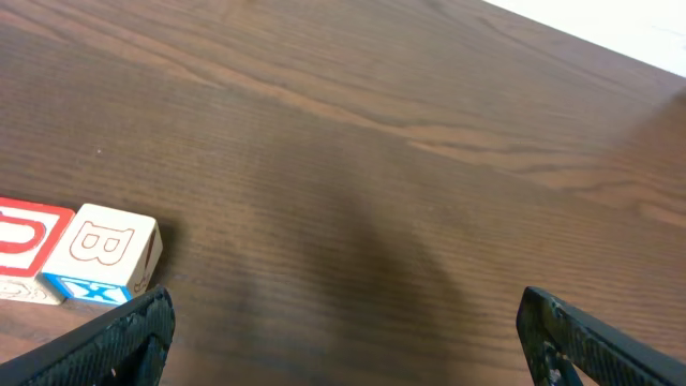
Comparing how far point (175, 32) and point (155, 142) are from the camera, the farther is point (175, 32).
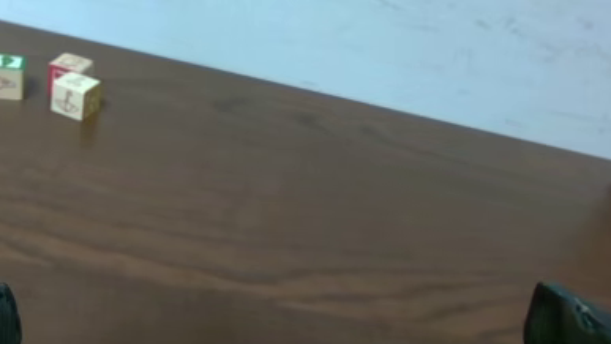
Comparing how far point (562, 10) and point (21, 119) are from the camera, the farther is point (562, 10).
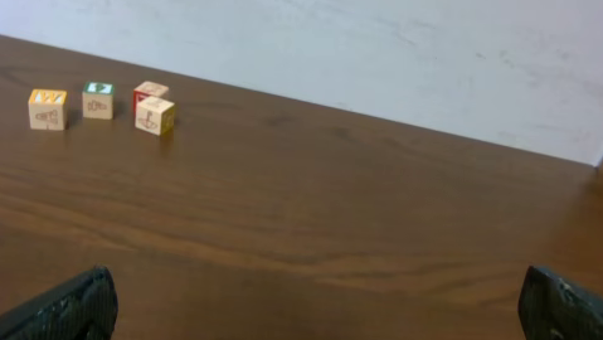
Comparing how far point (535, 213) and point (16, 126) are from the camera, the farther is point (535, 213).
